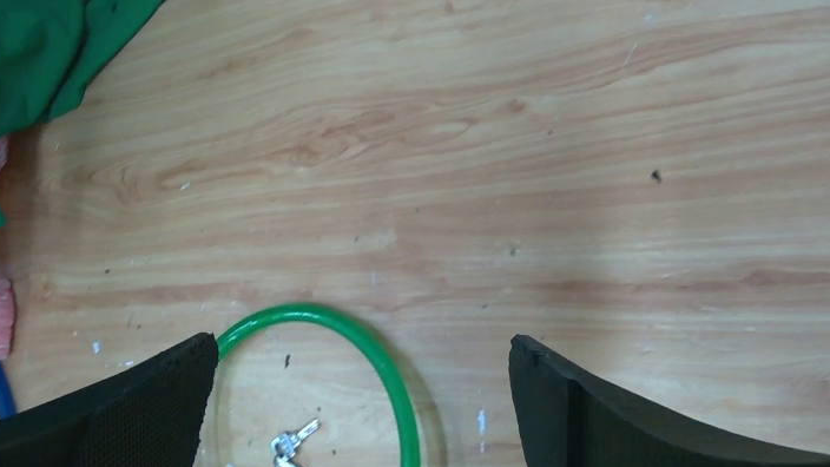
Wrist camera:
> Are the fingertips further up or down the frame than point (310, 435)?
Up
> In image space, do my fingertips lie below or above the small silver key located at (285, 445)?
Above
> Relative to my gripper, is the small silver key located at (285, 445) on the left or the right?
Left
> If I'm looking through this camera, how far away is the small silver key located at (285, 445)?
0.348 metres
